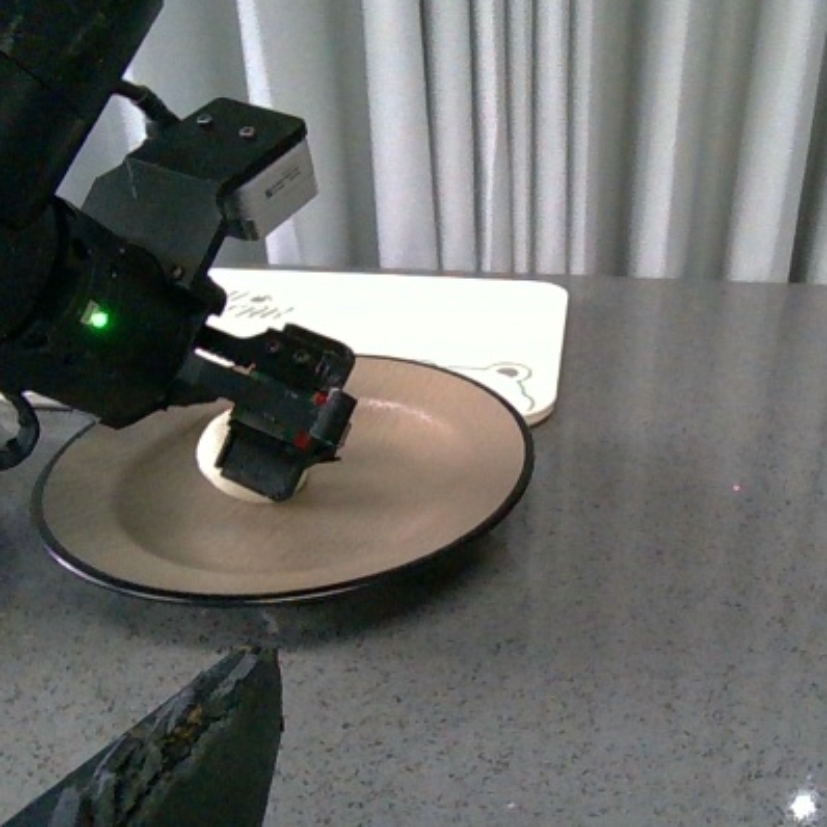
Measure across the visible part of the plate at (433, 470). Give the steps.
True size ~ 21.1 cm
Opposite edges: (50, 551), (526, 431)
Size in pixels = sqrt((526 - 50)**2 + (551 - 431)**2) = 491 px
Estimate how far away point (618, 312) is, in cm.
71.3
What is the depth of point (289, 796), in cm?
27.7
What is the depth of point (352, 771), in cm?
28.7
